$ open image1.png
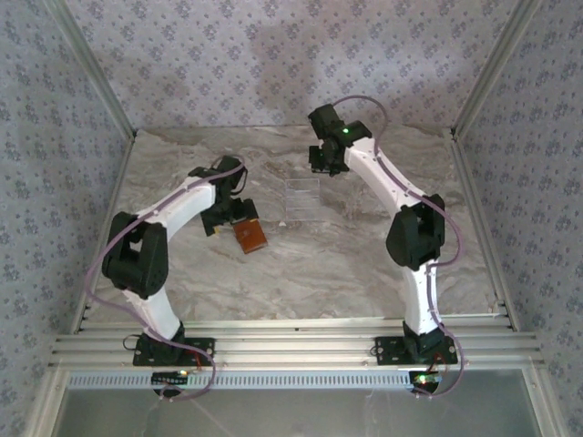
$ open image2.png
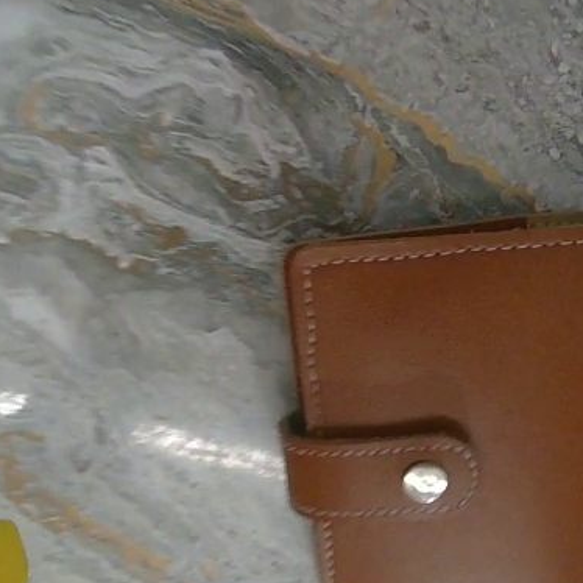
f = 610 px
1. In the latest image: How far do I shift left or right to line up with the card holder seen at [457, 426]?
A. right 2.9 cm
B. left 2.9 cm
A. right 2.9 cm
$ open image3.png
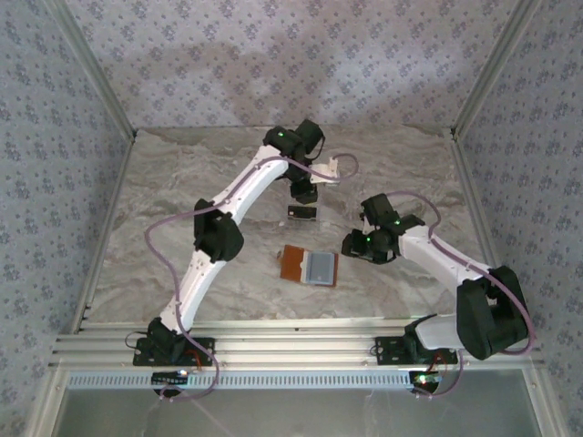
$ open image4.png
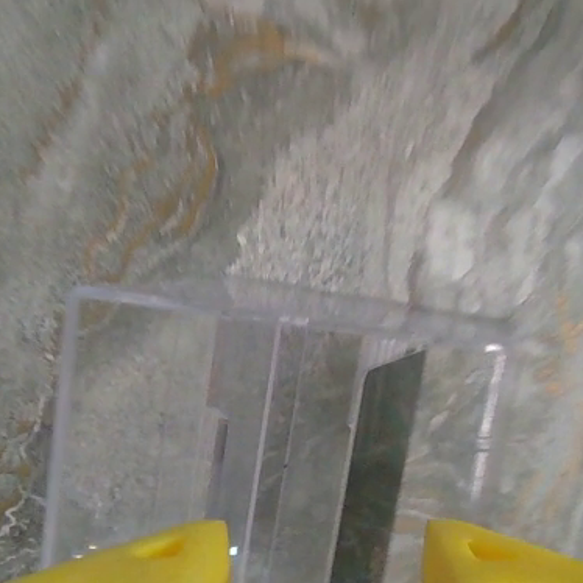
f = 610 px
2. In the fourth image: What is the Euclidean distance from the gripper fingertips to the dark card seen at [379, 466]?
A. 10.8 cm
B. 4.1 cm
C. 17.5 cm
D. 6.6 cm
A. 10.8 cm
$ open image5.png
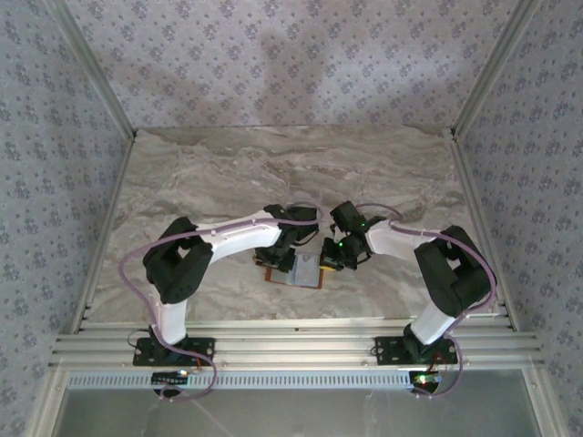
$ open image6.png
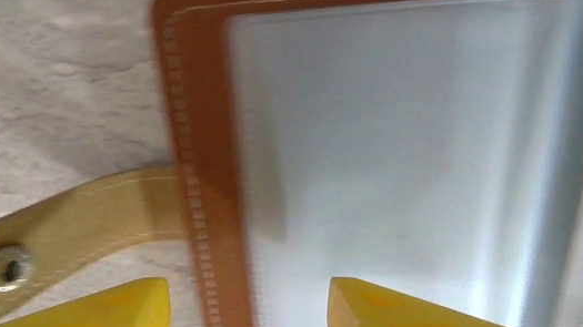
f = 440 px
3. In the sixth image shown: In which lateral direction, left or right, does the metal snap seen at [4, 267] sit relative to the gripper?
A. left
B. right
A. left
